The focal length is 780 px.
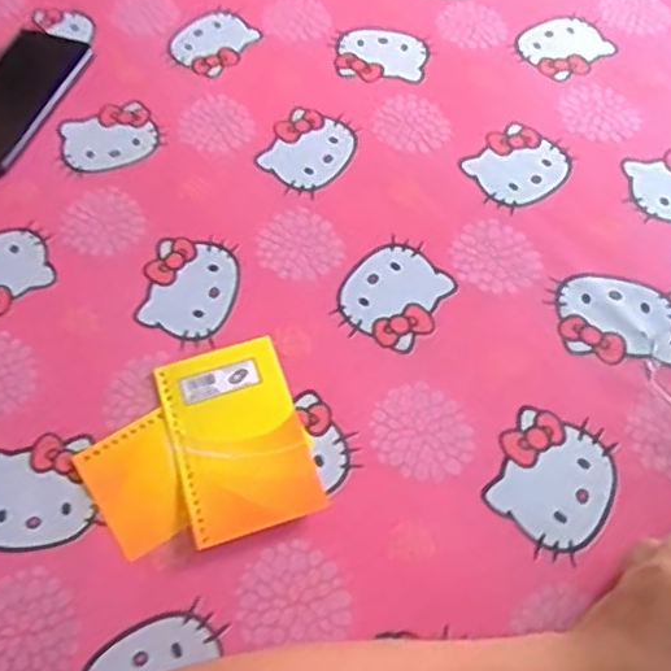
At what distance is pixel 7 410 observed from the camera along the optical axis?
513 mm

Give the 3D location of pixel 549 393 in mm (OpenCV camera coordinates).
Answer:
(139, 38, 513)

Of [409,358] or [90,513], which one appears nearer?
[90,513]

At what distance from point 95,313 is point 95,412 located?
0.079m

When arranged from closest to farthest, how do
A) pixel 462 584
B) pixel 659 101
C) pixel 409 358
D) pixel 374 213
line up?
1. pixel 462 584
2. pixel 409 358
3. pixel 374 213
4. pixel 659 101

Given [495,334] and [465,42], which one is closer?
[495,334]

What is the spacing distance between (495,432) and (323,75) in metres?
0.354

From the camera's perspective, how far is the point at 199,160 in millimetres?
629

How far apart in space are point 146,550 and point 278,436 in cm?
10.5

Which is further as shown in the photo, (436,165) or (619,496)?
(436,165)

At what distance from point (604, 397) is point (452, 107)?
11.19 inches

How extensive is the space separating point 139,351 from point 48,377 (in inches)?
2.46

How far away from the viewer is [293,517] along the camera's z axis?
46.9 centimetres

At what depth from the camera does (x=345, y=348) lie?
535 mm

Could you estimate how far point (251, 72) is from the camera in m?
0.682

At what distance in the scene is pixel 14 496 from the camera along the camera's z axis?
47.7 cm

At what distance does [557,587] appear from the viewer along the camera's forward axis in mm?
449

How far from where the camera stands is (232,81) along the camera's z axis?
0.673 metres

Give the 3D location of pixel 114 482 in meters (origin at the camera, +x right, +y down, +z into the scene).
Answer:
(-0.137, 0.091, 0.485)

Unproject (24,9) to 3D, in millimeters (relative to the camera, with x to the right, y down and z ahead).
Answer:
(-300, -313, 742)

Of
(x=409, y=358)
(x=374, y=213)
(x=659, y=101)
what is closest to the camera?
(x=409, y=358)

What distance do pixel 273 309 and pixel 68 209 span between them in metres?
0.187

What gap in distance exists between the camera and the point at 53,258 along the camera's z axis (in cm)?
57.5
